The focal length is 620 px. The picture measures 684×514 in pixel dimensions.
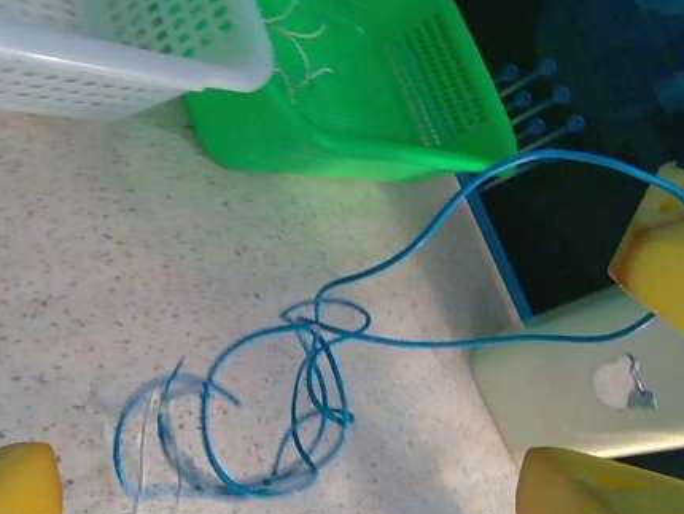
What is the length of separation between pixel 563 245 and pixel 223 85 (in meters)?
0.55

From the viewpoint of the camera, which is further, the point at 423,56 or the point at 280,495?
the point at 423,56

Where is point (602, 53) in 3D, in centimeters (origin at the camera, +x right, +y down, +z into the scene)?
(28.1, -22.2, 70.1)

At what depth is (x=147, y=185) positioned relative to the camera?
0.38 meters

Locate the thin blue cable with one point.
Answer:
[318,350]

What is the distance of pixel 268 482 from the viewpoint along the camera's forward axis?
0.36m

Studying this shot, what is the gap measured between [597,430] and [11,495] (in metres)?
0.53

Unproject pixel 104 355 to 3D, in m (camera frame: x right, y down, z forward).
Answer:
(-0.123, 0.051, 0.310)

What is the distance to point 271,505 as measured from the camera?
355 mm

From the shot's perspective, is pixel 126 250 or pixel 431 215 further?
pixel 431 215

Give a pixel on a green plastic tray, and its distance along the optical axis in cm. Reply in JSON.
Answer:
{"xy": [406, 62], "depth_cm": 68.8}

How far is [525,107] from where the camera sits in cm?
75.2

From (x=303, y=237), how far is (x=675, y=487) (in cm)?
40.3

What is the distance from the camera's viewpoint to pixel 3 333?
0.898 ft

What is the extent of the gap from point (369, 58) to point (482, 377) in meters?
0.35

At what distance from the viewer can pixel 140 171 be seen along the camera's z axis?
1.237ft

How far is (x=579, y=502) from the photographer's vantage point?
8.0 centimetres

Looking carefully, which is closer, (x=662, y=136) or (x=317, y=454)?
(x=317, y=454)

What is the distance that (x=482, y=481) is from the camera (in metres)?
0.53
